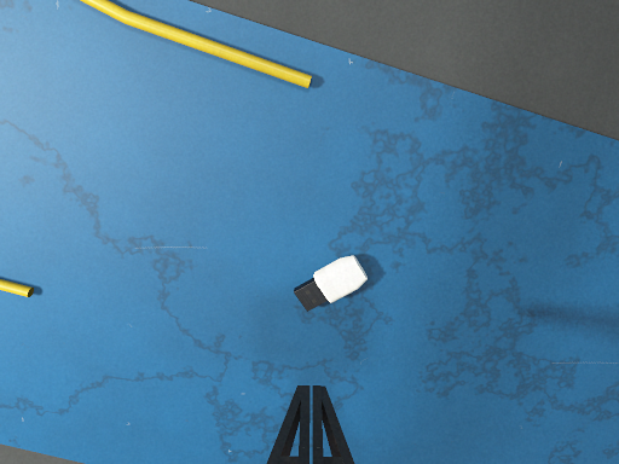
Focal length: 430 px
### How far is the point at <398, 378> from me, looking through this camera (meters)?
approx. 0.220 m

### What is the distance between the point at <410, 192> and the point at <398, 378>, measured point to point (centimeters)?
approx. 9.9 cm

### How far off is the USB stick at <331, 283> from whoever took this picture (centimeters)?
approx. 19.2 cm

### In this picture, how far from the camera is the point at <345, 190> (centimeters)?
approx. 18.7 cm

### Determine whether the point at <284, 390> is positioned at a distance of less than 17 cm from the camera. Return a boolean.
false

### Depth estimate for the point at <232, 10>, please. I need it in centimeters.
approx. 16.4 cm

